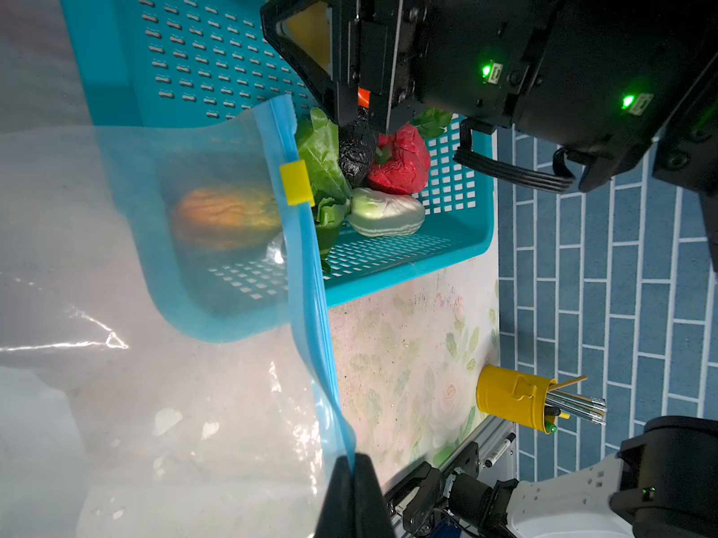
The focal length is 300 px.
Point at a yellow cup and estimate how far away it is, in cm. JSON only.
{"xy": [510, 393], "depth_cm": 55.0}
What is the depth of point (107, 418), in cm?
20.7
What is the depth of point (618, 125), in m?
0.11
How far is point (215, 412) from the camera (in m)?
0.26
